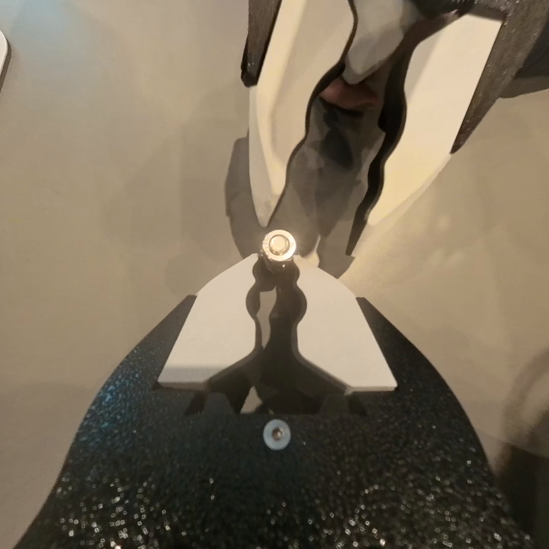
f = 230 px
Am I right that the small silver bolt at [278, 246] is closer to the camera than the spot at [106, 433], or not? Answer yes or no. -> no
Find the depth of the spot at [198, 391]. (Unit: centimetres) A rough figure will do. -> The spot at [198, 391] sits about 6 cm away.
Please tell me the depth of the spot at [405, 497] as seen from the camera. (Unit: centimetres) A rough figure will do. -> I'd say 4 cm.
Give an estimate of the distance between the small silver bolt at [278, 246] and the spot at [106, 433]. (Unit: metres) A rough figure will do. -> About 0.09 m apart.
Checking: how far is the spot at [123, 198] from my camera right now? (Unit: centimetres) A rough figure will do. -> I'd estimate 16 cm.
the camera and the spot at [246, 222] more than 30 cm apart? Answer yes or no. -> no
